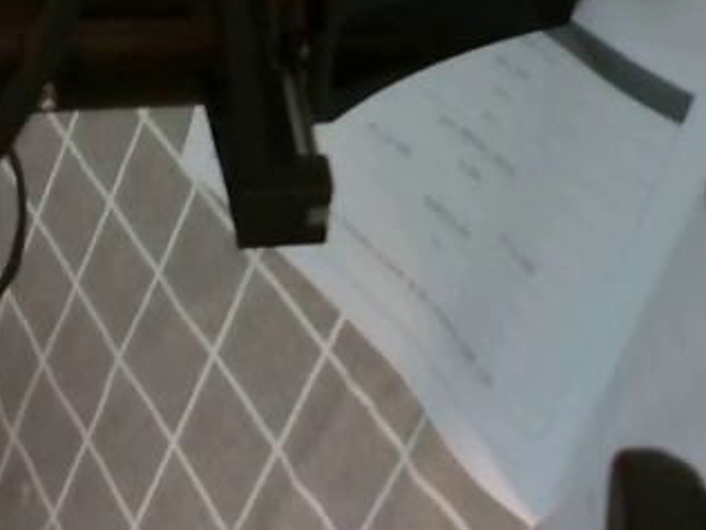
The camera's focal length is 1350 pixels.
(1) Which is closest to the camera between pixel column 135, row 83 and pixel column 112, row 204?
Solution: pixel column 135, row 83
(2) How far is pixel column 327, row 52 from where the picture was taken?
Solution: approximately 30.6 cm
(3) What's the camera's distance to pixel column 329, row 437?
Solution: approximately 41.5 cm
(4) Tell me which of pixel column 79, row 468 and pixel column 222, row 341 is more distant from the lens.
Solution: pixel column 79, row 468
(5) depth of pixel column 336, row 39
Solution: approximately 30.6 cm
